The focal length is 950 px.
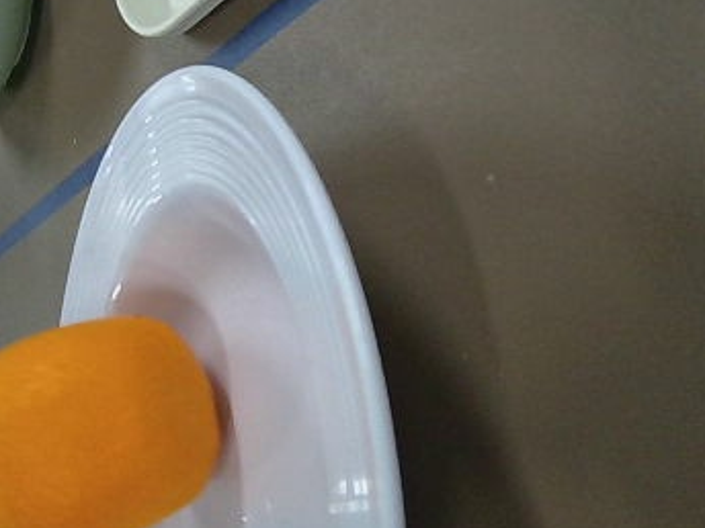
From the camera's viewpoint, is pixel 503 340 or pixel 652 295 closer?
pixel 652 295

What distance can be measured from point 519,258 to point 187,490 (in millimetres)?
107

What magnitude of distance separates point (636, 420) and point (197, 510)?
0.421 ft

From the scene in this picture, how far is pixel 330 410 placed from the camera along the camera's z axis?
163 mm

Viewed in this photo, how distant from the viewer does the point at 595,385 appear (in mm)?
192

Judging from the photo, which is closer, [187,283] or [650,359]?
[650,359]

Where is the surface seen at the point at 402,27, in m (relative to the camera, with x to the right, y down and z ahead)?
(0.013, -0.059, 0.234)

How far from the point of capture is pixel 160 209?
24.9cm

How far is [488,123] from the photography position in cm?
21.3

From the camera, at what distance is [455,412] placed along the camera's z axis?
0.22 meters

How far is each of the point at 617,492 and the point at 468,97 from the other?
0.295 ft

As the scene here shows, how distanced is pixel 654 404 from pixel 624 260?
0.03 meters

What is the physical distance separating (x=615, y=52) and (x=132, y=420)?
0.464ft

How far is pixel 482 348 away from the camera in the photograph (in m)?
0.21

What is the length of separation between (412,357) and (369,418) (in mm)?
77

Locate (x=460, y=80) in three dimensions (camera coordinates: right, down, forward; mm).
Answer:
(25, -43, 220)

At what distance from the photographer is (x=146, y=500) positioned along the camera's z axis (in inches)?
9.44

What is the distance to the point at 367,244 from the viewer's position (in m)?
0.24

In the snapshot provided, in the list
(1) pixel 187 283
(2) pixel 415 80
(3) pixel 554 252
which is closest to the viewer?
(3) pixel 554 252

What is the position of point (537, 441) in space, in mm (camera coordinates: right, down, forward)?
(38, 36, 201)

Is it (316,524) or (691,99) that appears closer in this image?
(691,99)

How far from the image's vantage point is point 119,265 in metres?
0.28

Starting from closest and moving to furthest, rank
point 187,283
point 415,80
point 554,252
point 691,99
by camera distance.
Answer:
point 691,99, point 554,252, point 415,80, point 187,283
